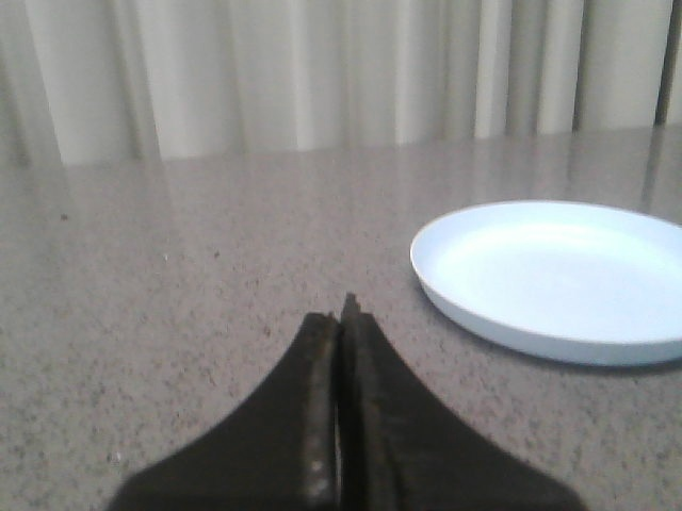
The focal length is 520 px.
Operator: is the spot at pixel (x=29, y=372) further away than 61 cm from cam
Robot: no
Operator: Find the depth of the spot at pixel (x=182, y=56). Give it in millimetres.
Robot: 638 mm
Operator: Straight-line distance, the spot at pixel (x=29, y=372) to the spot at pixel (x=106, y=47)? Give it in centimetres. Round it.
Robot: 49 cm
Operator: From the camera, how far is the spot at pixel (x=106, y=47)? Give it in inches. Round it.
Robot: 25 in
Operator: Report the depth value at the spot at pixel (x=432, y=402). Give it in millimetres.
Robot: 81 mm
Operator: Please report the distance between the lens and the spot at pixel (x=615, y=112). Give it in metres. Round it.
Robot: 0.71 m
